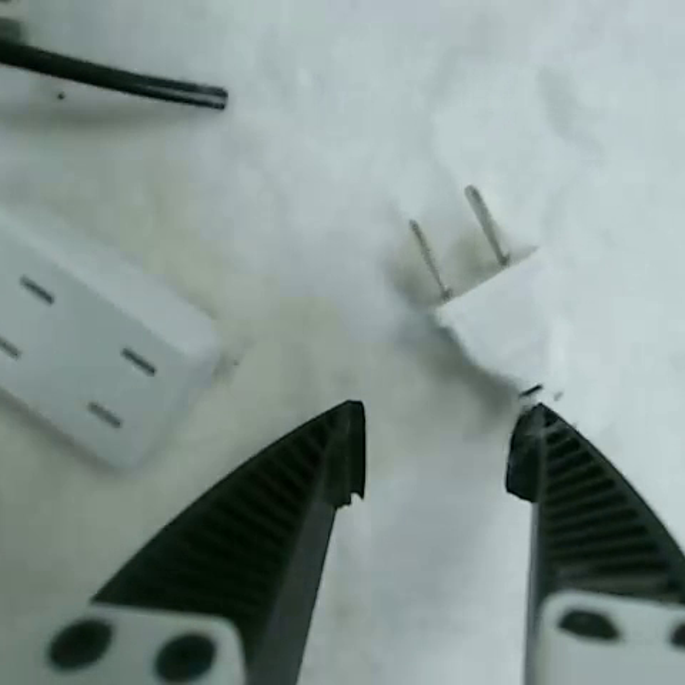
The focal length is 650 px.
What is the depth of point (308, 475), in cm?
11.2
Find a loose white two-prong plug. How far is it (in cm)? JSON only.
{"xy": [497, 303], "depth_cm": 13.0}
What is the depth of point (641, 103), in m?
0.130
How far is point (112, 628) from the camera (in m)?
0.074
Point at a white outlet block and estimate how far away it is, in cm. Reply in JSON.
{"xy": [73, 336], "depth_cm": 13.4}
